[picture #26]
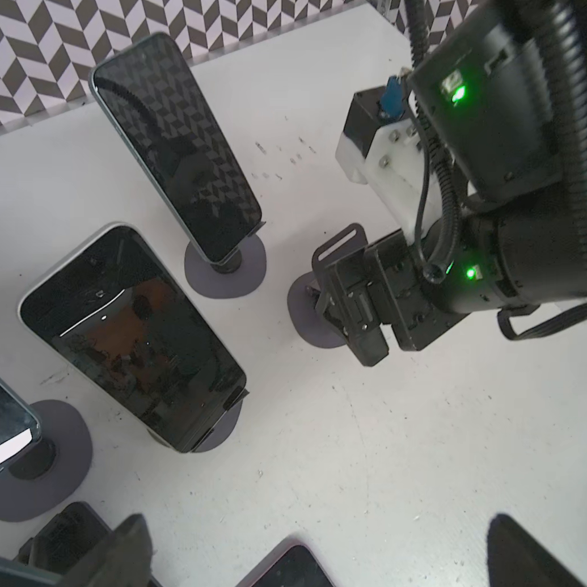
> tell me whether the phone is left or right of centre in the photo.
left
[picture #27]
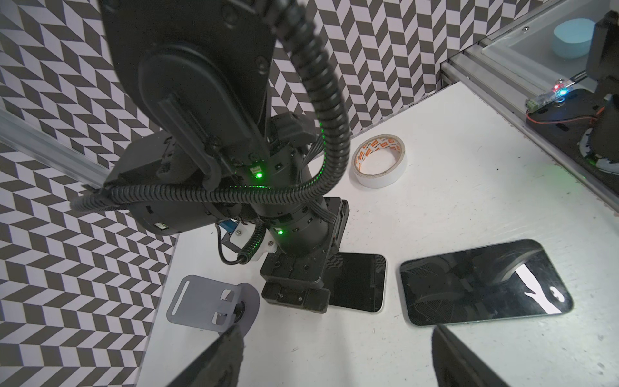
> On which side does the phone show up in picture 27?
right
